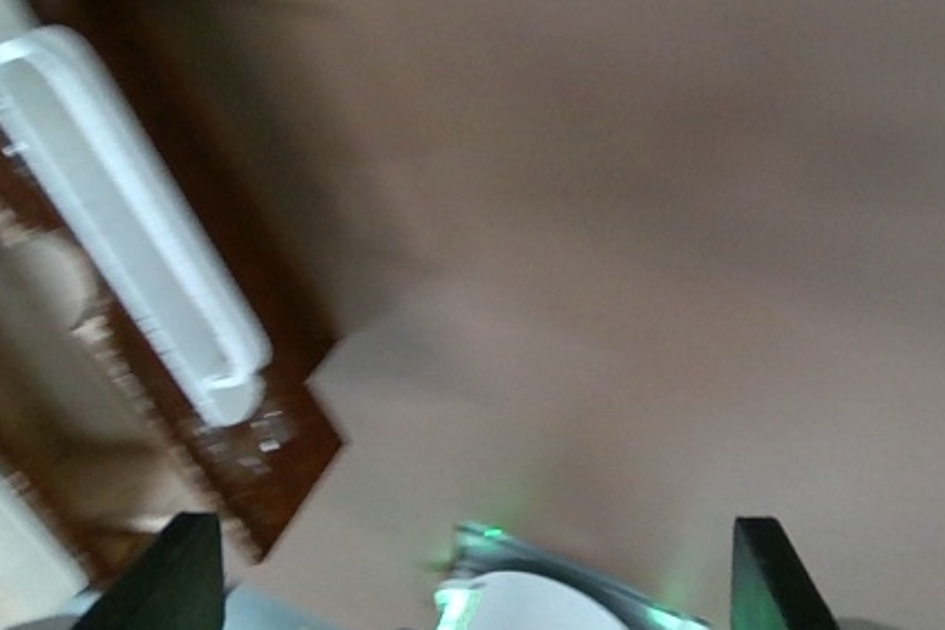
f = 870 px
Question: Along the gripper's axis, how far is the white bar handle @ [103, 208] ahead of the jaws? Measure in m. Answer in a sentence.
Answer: Depth-wise, along the approach, the white bar handle @ [103, 208] lies in front of the fingers by 0.196 m.

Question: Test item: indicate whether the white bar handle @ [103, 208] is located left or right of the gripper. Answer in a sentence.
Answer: To reach the white bar handle @ [103, 208], the hand has to go left.

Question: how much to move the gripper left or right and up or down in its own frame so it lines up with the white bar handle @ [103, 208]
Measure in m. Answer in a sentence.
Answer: In the end effector's frame, pointing the fingers straight at the white bar handle @ [103, 208] calls for a shift of 0.163 m left and 0.020 m up.

